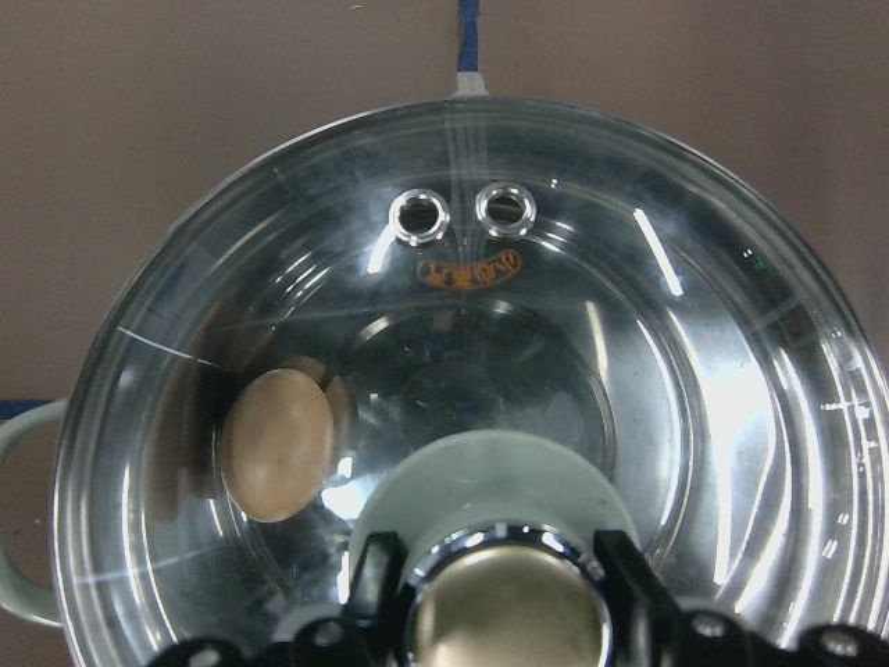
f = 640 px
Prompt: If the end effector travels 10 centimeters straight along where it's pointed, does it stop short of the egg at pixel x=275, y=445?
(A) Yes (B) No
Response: B

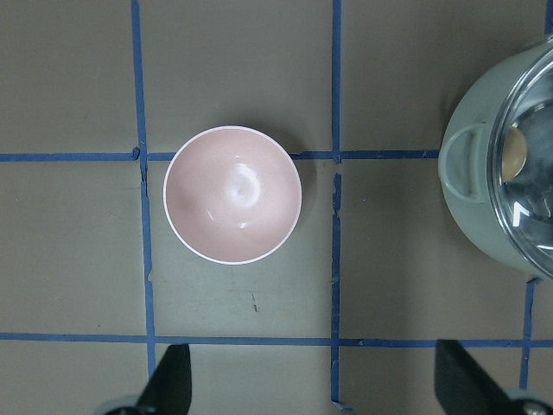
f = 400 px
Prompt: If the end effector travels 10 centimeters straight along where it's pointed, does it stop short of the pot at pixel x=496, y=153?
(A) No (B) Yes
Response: B

